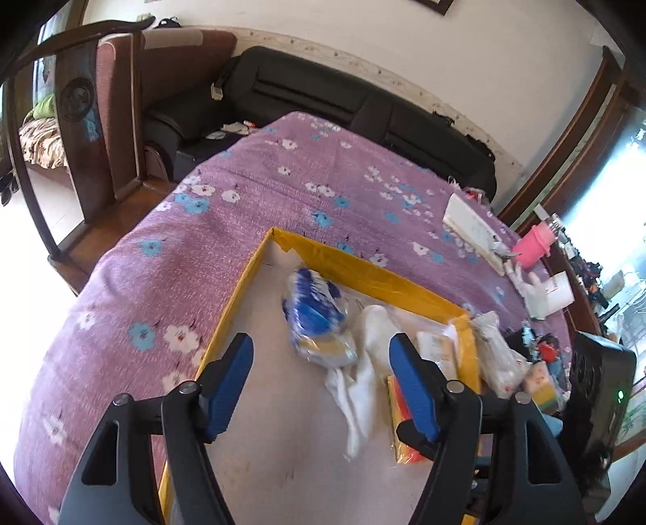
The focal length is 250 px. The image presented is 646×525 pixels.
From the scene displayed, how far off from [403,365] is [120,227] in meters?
0.681

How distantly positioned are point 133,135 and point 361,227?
686 mm

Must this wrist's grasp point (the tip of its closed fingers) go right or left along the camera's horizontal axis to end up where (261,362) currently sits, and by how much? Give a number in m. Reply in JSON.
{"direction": "left", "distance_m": 0.045}

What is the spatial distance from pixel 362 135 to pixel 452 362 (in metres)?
1.329

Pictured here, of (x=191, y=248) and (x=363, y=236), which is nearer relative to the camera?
(x=191, y=248)

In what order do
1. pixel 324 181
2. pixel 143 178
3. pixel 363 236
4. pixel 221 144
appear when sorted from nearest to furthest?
pixel 363 236, pixel 324 181, pixel 143 178, pixel 221 144

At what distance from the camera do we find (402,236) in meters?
0.349

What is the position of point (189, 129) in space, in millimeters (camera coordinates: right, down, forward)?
(-600, -648, 878)

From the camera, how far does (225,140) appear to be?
3.273ft

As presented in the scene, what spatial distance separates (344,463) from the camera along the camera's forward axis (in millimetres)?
145

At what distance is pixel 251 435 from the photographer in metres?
0.138

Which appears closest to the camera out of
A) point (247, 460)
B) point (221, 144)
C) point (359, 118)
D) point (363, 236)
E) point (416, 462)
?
point (247, 460)

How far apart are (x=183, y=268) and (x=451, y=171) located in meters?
1.591

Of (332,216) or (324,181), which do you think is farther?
(324,181)

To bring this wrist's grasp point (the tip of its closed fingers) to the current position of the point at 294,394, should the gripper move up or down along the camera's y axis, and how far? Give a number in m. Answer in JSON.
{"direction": "down", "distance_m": 0.057}

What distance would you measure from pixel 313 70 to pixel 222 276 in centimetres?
144.0

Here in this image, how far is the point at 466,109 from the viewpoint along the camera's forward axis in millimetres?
1185

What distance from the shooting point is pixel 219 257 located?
211 mm

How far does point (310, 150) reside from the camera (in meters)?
0.416

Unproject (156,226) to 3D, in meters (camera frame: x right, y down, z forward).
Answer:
(-0.160, -0.044, 0.199)

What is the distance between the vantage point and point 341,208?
1.106 feet

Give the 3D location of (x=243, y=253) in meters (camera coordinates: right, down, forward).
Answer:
(-0.074, -0.017, 0.225)

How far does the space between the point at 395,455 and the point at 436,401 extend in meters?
0.144

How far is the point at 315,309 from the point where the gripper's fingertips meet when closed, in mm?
49

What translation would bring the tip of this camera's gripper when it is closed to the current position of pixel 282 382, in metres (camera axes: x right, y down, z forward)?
(-0.029, 0.048, 0.040)

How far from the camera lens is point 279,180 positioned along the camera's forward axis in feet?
1.057
